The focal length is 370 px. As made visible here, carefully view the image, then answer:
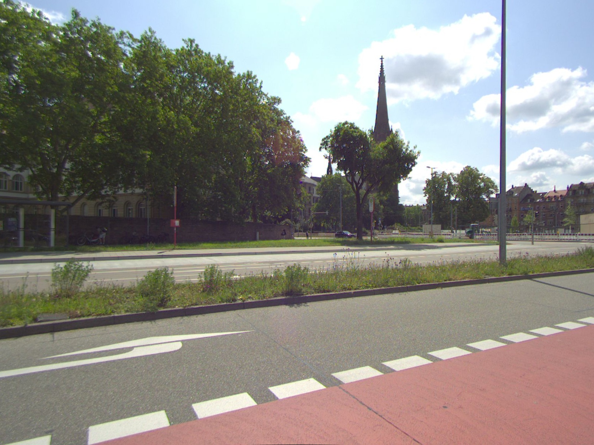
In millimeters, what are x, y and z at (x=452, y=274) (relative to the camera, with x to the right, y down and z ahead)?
(4032, 1308, 9425)

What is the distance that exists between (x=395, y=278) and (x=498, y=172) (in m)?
6.20

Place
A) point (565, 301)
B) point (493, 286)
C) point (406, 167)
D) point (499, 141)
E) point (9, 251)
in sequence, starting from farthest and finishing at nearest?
point (406, 167)
point (9, 251)
point (499, 141)
point (493, 286)
point (565, 301)

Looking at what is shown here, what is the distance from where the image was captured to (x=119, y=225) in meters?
31.6

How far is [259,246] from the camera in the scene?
73.7ft

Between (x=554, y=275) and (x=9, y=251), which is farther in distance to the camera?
(x=9, y=251)

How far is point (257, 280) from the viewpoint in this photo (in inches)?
303

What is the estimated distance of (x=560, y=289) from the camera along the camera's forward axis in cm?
853

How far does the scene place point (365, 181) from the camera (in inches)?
1378

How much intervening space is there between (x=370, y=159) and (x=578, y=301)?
26949 mm

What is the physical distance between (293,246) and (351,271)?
45.8 ft

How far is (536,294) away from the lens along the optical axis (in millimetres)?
7766

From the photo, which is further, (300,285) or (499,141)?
(499,141)

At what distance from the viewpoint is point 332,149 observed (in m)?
35.4

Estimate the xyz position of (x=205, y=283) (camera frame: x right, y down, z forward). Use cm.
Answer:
(-165, 106, 661)

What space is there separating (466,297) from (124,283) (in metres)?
7.69

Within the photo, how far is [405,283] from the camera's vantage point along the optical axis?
27.5 ft

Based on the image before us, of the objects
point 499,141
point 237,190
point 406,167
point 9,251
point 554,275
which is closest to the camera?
point 554,275

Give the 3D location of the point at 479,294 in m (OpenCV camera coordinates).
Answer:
(3.83, 1.46, 7.65)

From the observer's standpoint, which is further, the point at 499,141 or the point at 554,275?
the point at 499,141

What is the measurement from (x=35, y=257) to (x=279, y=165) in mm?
30253

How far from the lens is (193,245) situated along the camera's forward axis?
22197 mm

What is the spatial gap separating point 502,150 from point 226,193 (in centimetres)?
2987
